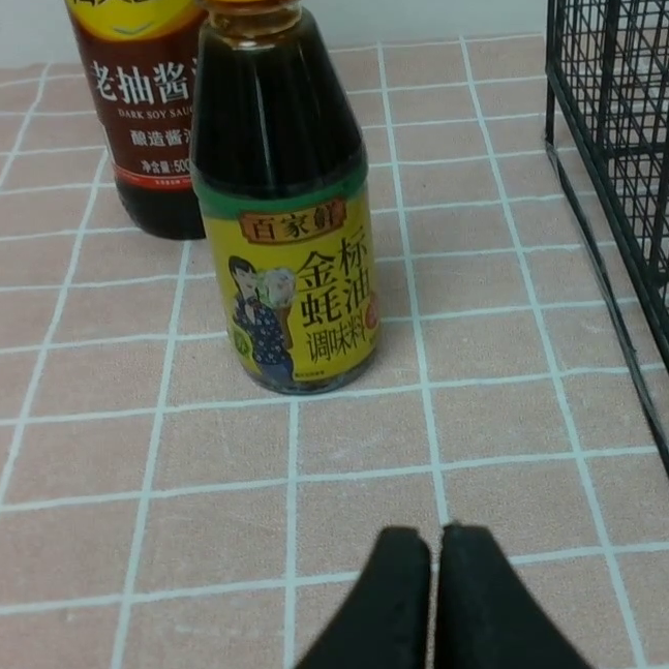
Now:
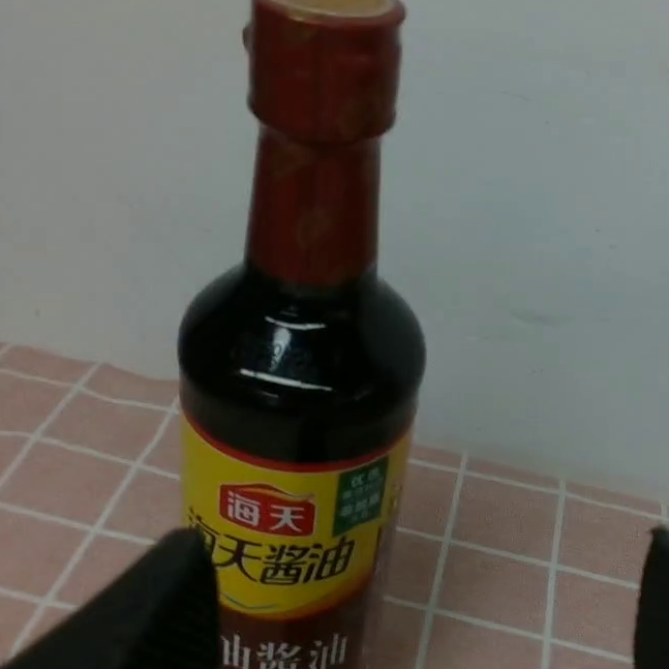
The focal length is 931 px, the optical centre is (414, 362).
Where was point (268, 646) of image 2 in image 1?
[160, 68]
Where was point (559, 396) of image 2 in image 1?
out of view
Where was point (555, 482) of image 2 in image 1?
[374, 46]
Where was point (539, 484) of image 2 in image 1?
[361, 50]
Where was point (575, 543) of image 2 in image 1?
[397, 70]
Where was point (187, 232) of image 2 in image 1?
out of view
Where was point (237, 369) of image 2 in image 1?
out of view
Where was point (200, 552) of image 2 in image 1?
on the gripper
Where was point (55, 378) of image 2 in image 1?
out of view
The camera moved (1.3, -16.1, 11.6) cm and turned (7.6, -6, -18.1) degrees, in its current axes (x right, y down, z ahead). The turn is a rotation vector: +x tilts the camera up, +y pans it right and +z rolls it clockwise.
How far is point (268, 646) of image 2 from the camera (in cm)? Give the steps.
Same point in image 1: (160, 68)
Lens distortion: small
With the camera's turn undone = (160, 68) rotated by (-7.6, 6, 18.1) degrees = (347, 156)
Parallax in y = 156 - 646 = -490 px
Pixels from centre = 156 - 362 = -206 px
Depth = (focal length * move down - pixels from centre * move ahead) / parallax = (931 * (-16.1) - (-206) * 11.6) / (-490) = (-14989.1 - (-2389.6)) / (-490) = -12599.5 / (-490) = 25.7 cm
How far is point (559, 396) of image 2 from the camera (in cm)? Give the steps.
Same point in image 1: out of view, so can't triangulate
Estimated depth: about 42.7 cm
